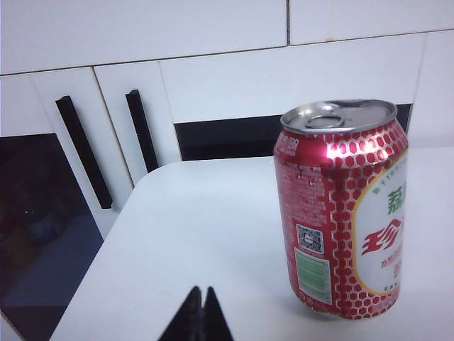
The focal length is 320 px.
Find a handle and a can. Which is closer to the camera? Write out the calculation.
Handle: at (65, 106), depth ≈ 34.9 cm
Can: at (341, 149), depth ≈ 14.0 cm
Depths: 14.0 < 34.9
Closer to the camera: can
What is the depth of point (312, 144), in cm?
14.6
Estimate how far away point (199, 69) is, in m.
0.332
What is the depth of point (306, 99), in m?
0.338
